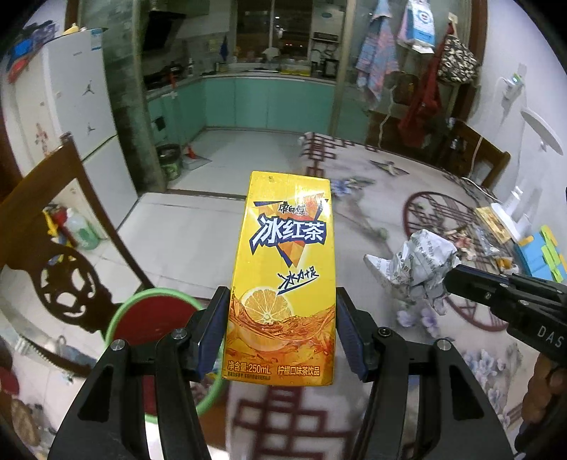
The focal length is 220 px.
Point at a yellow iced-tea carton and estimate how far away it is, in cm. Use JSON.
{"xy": [280, 329], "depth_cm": 9.9}
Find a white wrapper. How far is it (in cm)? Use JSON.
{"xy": [416, 272], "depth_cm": 12.7}
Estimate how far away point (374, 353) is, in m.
0.068
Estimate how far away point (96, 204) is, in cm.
36.0
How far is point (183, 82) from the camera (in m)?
1.730
